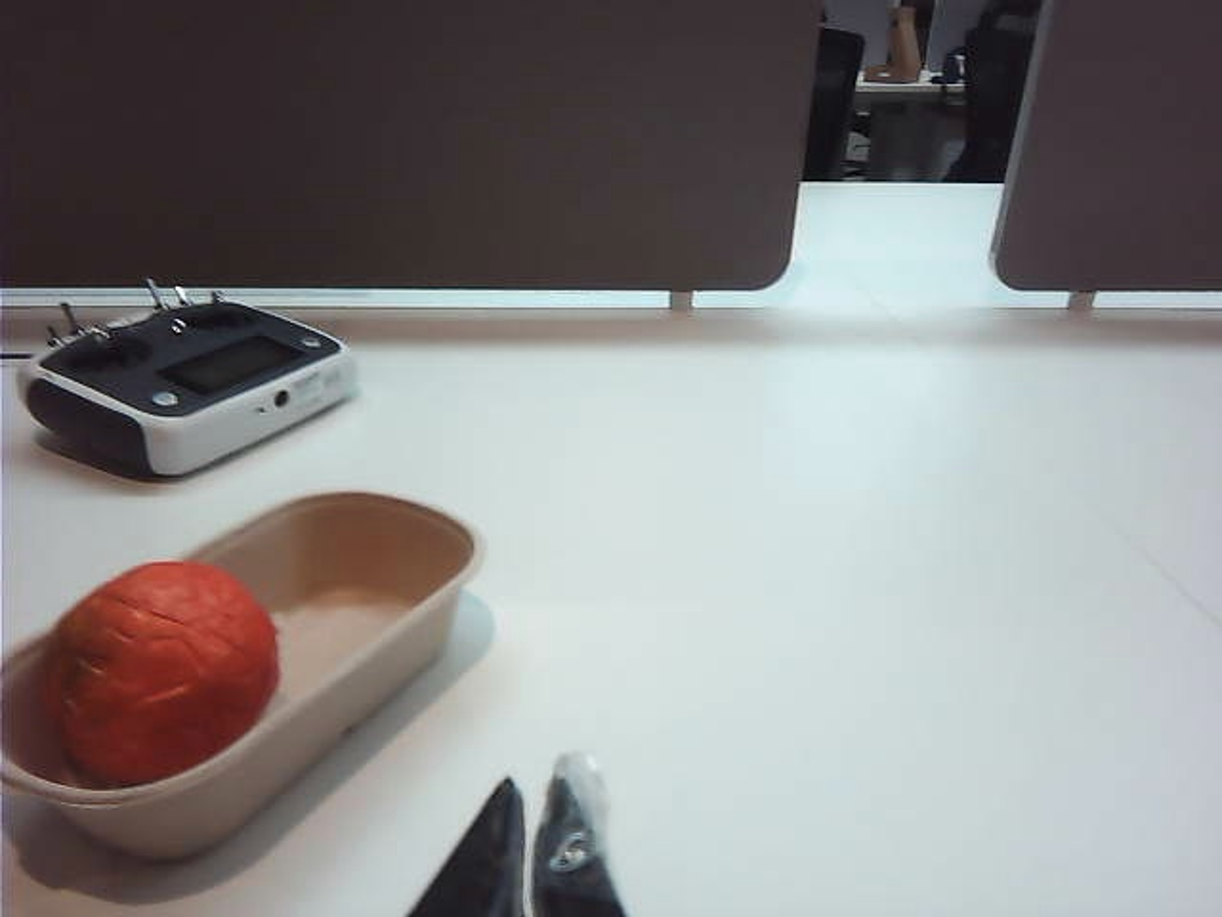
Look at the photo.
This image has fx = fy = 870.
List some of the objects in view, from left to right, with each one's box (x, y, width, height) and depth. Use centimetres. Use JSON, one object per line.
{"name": "dark desk divider panel", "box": [0, 0, 819, 290], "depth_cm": 74.9}
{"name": "beige oval bowl", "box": [0, 493, 481, 367], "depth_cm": 41.3}
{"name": "white black remote controller", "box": [19, 281, 336, 195], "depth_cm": 53.0}
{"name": "red ball", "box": [44, 562, 235, 223], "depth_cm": 28.0}
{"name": "dark desk divider panel", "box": [995, 0, 227, 290], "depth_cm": 78.7}

